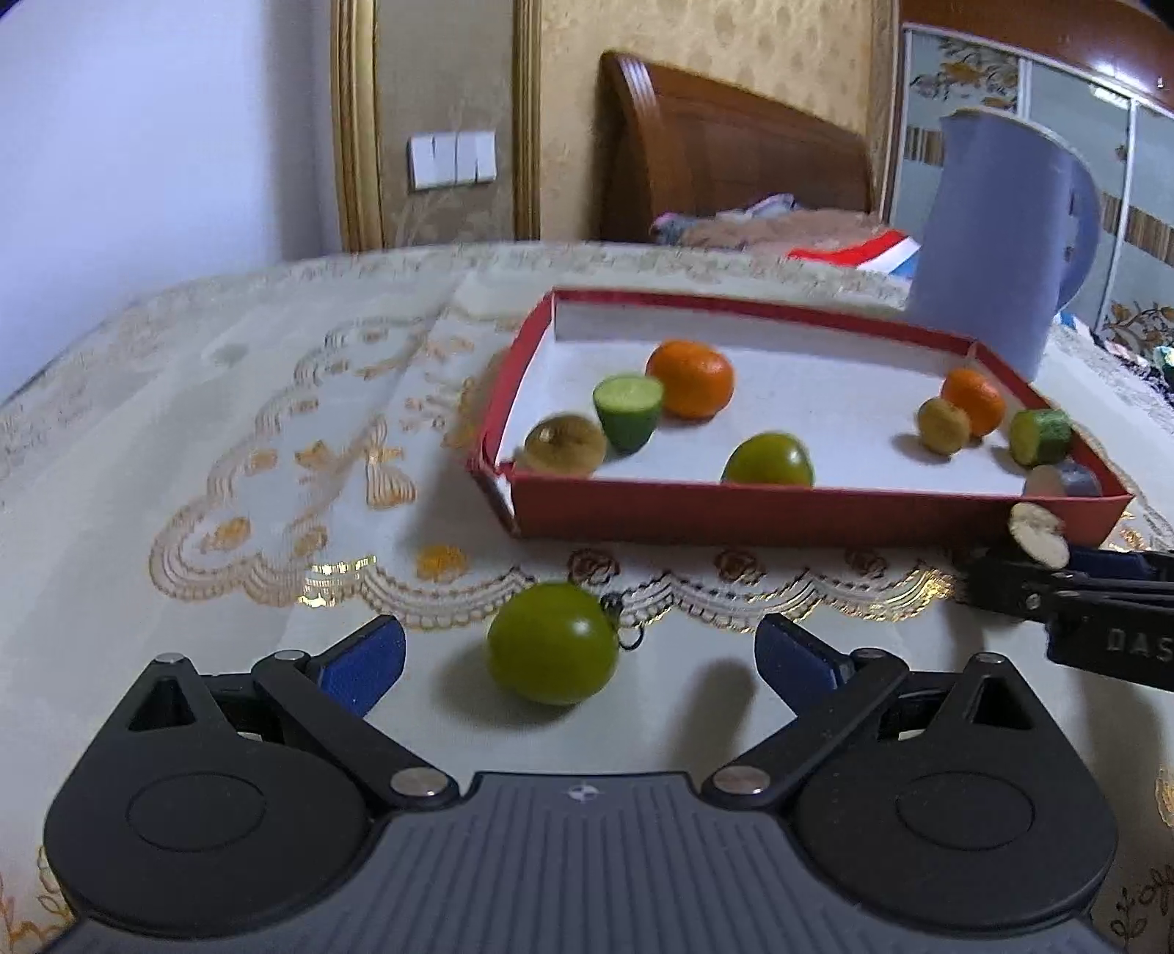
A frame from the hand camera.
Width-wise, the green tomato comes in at 3.5 cm.
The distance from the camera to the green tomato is 13.2 cm.
